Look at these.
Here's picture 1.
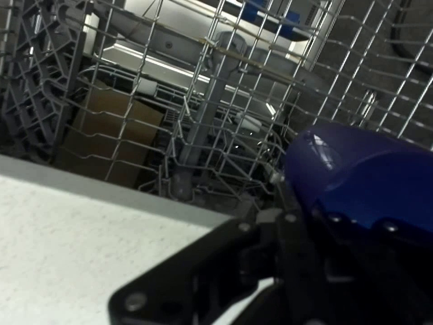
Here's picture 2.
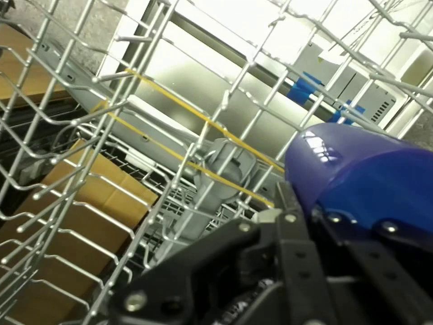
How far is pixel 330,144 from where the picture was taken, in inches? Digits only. 5.9
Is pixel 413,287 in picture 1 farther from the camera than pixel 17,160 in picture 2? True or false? false
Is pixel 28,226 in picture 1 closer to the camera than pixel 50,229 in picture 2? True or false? true
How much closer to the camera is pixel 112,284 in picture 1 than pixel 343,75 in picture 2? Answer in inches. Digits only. 12.6
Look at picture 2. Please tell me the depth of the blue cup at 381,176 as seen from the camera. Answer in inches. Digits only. 4.9
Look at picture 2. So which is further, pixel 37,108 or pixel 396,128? pixel 396,128
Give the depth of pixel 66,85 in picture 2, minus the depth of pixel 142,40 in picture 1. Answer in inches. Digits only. -8.5
